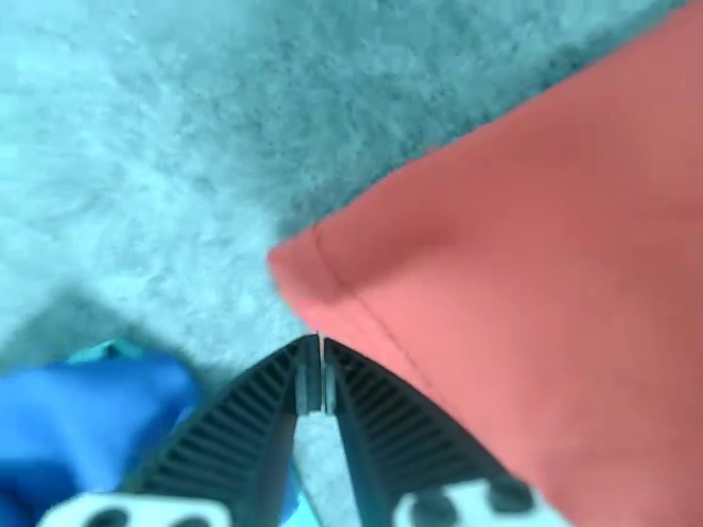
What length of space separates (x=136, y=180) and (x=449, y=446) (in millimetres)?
114

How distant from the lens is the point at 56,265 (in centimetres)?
15.5

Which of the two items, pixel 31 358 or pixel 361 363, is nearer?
pixel 361 363

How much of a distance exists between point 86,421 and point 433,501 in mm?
113

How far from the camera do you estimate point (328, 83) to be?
147mm

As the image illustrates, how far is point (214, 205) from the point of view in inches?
5.95

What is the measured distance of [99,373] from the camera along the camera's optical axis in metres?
0.148

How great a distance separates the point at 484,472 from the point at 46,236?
139mm

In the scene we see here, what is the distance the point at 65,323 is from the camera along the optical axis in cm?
16.3

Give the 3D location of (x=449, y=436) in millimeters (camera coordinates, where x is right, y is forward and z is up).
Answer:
(20, 92, -33)

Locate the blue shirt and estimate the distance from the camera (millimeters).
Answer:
(77, 417), 145 millimeters

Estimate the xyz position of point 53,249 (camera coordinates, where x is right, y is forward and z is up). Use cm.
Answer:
(-8.8, 15.3, 0.3)

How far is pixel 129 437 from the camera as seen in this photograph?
147 millimetres

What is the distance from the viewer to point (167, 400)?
6.05 inches

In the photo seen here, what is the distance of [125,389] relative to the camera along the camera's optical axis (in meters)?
0.148

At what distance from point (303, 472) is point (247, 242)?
0.086m

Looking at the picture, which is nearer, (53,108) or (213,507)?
(213,507)

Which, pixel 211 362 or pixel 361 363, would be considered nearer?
pixel 361 363

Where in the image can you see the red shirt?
[528, 276]
